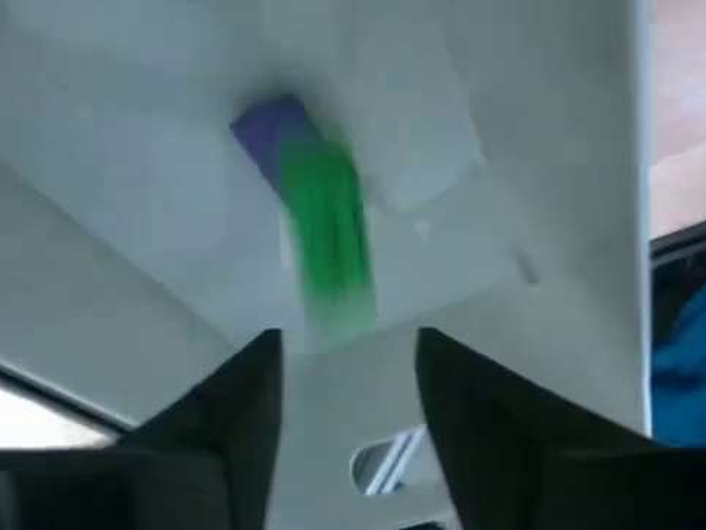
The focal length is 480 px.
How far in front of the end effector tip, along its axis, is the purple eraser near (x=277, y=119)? 0.049 m
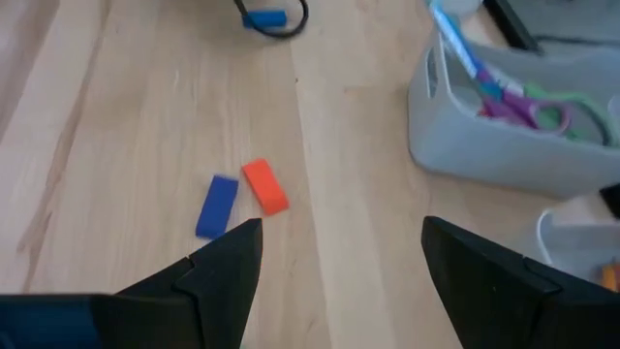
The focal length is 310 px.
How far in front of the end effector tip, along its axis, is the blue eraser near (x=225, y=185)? 0.130 m
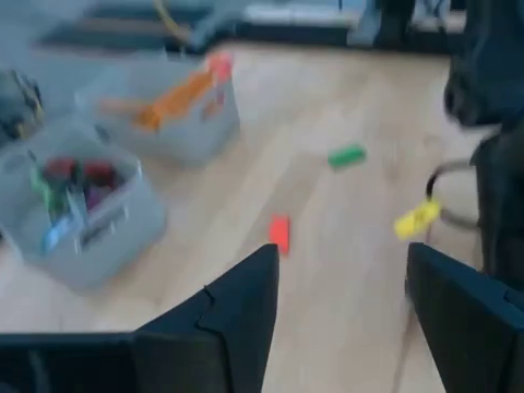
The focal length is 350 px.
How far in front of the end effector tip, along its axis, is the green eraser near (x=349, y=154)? 0.359 m
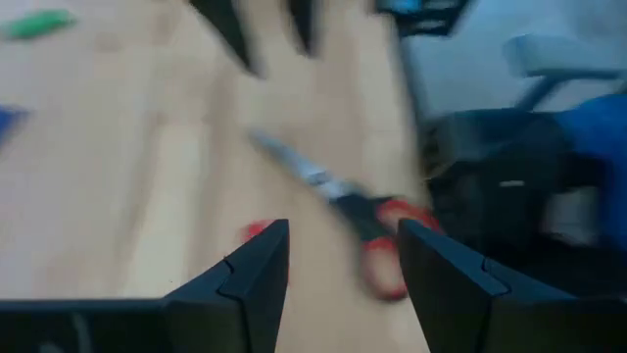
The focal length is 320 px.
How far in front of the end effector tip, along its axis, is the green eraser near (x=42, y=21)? 0.229 m
